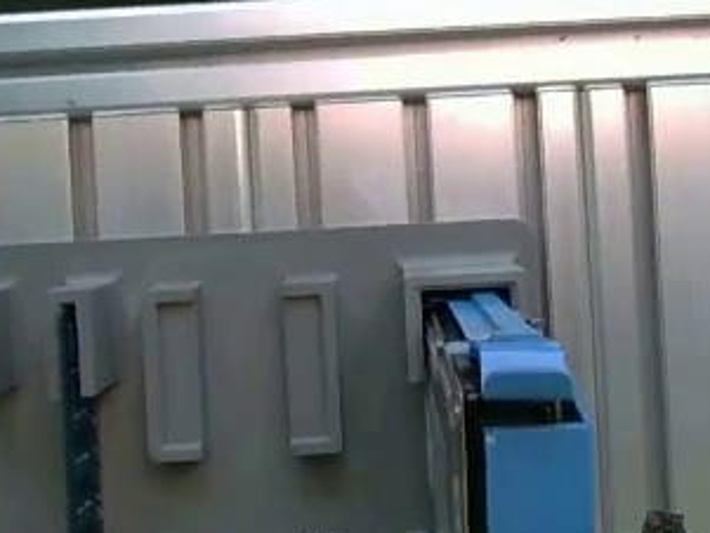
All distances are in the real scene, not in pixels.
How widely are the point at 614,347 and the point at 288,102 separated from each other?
0.15 meters

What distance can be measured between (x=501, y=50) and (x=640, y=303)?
103 mm

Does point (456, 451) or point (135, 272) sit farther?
point (135, 272)

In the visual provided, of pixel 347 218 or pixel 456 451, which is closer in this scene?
pixel 456 451

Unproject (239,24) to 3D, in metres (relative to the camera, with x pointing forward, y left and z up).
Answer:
(0.327, 0.041, 0.086)

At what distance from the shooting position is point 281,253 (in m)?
0.33

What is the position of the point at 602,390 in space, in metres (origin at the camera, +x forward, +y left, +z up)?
(0.333, -0.089, -0.044)

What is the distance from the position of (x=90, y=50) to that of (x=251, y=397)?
134 millimetres

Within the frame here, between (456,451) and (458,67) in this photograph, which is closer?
(456,451)

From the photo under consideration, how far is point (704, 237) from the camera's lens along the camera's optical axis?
326 millimetres

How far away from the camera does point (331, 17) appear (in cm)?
32.6

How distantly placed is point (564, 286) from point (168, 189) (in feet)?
0.47

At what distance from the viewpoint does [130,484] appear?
13.20 inches

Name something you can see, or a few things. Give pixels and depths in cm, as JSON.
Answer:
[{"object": "grey holder", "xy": [237, 307], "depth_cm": 32.7}, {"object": "disk", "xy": [522, 484], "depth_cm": 17.7}]

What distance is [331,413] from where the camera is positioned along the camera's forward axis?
0.32m

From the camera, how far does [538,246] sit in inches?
13.02

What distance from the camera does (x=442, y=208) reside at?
0.33m

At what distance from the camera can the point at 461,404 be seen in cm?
18.3
